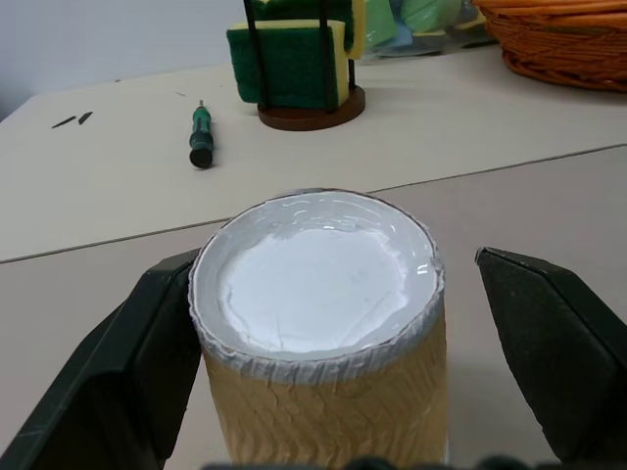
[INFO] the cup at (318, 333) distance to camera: 6.8 cm
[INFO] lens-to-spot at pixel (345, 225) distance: 8.9 cm
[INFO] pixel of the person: Not found
